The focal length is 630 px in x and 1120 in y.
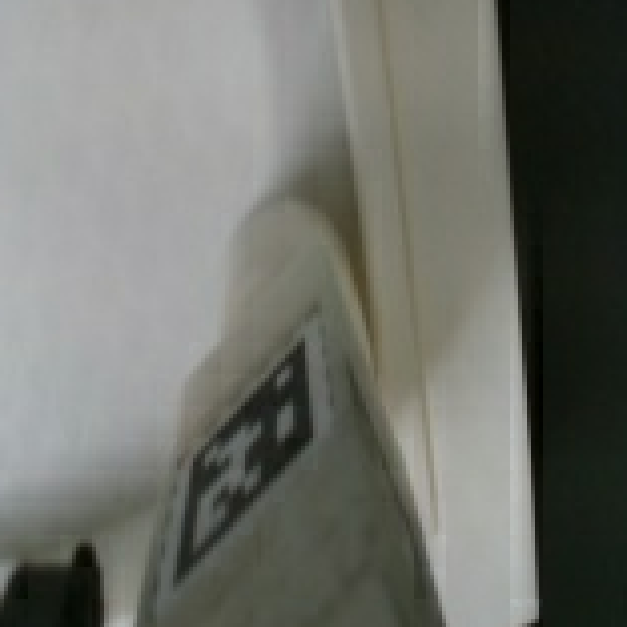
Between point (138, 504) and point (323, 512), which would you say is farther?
point (138, 504)

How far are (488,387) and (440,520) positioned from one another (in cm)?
1.9

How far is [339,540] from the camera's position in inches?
2.54

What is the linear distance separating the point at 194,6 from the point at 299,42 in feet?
0.073

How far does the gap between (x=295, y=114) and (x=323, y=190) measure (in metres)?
0.012

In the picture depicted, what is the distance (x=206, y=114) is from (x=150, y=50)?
0.045 ft

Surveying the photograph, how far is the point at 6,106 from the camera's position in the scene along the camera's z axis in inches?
5.24

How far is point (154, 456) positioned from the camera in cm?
15.0

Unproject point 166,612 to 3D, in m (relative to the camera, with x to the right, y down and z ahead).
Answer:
(-0.018, 0.021, 0.079)

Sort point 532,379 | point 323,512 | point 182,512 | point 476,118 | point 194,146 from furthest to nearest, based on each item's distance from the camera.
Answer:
point 532,379, point 194,146, point 476,118, point 182,512, point 323,512

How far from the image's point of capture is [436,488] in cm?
13.2

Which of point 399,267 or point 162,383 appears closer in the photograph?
point 399,267

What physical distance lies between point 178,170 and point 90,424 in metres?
0.040

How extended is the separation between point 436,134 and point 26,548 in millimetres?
109

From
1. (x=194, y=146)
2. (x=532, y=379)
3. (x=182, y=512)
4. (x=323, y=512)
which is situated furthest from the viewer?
(x=532, y=379)

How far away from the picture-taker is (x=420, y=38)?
0.113 meters

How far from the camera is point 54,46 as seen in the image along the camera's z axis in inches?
5.18

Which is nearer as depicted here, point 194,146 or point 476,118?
point 476,118

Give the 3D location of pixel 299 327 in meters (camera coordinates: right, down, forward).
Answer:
(-0.002, 0.001, 0.102)

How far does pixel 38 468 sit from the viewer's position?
148mm

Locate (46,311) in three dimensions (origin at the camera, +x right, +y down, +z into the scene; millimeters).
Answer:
(-59, 0, 142)

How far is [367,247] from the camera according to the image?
12.1 cm

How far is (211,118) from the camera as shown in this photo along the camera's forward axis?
0.449 ft
